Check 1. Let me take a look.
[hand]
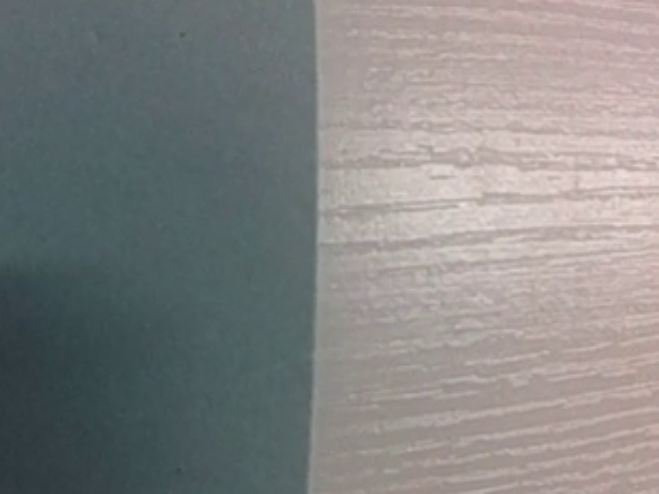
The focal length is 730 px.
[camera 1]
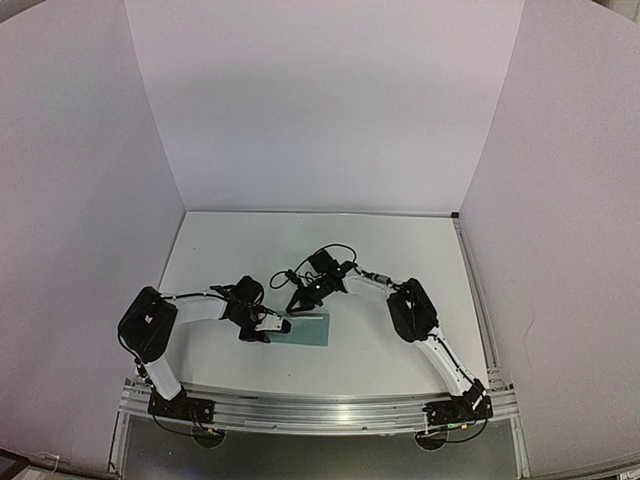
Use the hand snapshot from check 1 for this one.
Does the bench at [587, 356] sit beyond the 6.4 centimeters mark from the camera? yes
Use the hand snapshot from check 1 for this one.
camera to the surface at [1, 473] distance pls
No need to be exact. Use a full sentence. The surface at [1, 473] lies at roughly 8 centimeters from the camera.
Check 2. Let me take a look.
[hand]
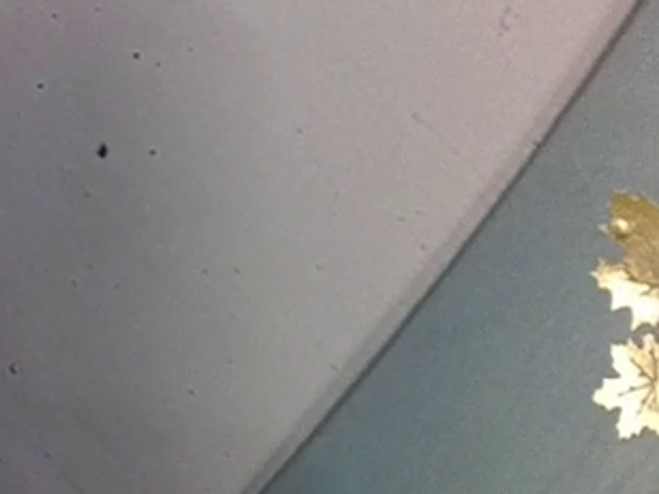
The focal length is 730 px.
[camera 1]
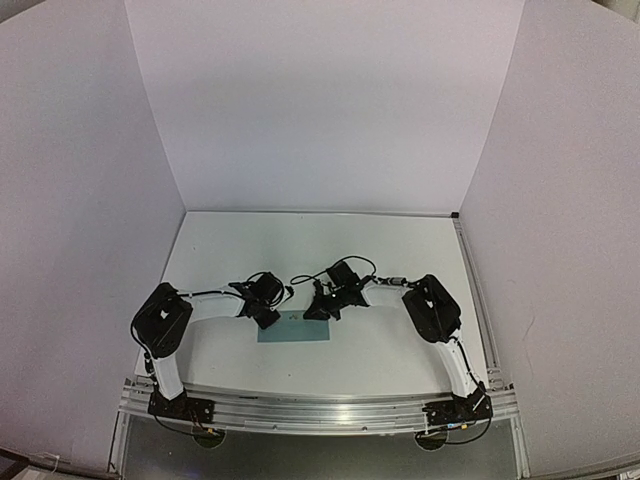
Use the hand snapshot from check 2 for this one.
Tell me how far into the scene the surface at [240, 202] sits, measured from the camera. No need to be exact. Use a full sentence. From the lens, the surface at [240, 202] is about 9 centimeters away.
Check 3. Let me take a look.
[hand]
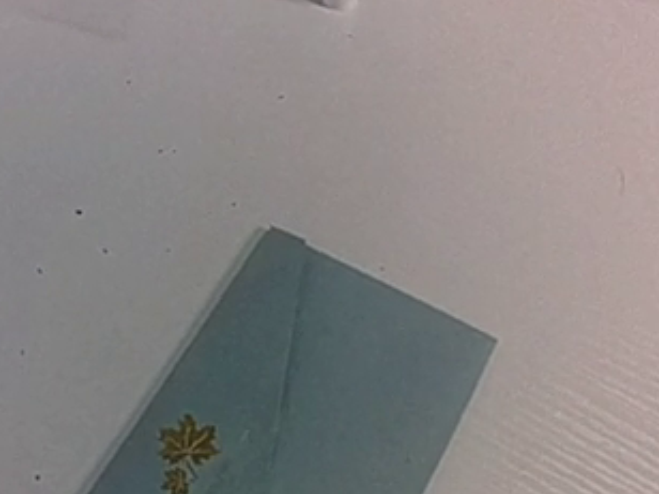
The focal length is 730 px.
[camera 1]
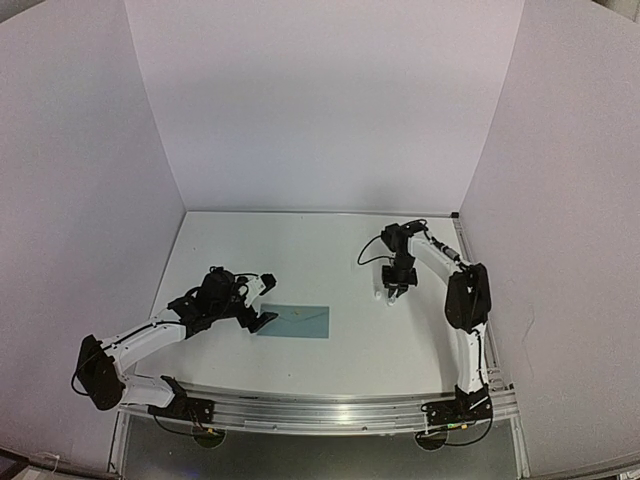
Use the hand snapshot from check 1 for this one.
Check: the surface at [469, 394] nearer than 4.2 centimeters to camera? no
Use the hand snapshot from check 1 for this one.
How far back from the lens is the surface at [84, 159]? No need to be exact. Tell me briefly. The surface at [84, 159] sits 9 centimeters from the camera.
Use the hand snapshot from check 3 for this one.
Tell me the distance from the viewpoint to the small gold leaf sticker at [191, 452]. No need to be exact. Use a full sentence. The range from the camera to the small gold leaf sticker at [191, 452] is 27 centimeters.
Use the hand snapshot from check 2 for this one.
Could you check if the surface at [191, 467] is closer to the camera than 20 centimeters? yes
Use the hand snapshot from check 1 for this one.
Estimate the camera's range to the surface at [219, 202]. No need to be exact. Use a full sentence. The camera sees the surface at [219, 202] at a depth of 9 centimeters.
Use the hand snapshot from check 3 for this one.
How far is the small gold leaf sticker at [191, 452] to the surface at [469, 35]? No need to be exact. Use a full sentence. Taking depth into account, the small gold leaf sticker at [191, 452] and the surface at [469, 35] are 28 centimeters apart.
